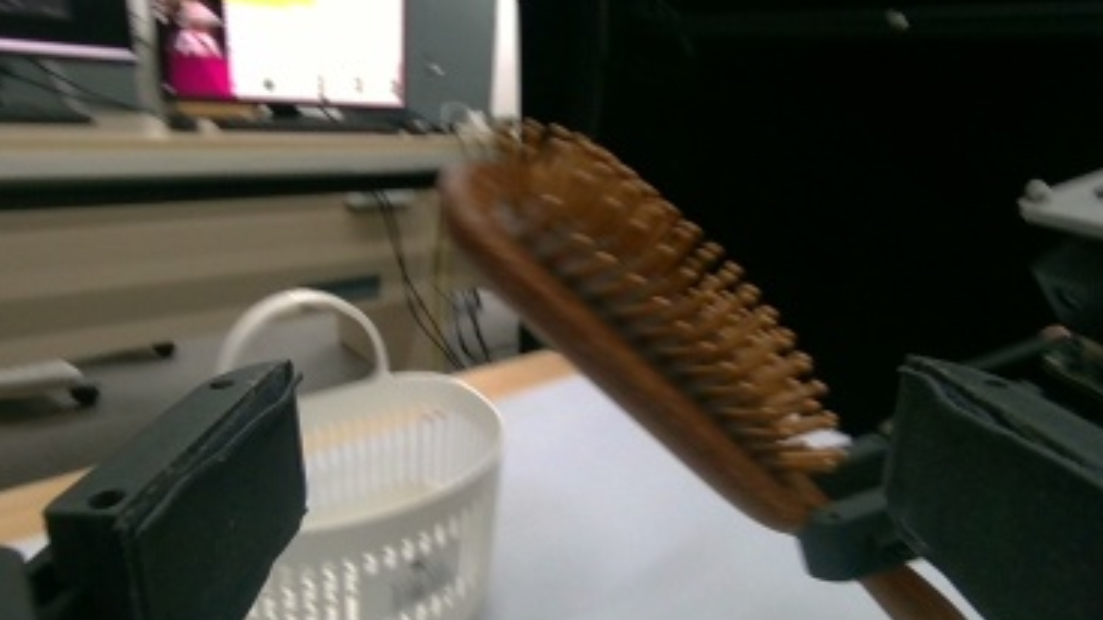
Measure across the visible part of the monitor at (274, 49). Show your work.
Real size: about 60.5 cm
Endpoints: (160, 49), (403, 49)
Size in the image = 403 - 160 = 243 px
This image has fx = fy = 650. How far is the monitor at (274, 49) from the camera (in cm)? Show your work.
Depth = focal length * real size / size in the image = 650 * 60.5 / 243 = 161.8 cm
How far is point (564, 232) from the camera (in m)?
0.149
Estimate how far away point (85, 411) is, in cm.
170.8
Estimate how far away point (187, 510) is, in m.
0.065
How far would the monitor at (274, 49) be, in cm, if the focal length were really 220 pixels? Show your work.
Depth = focal length * real size / size in the image = 220 * 60.5 / 243 = 54.8 cm
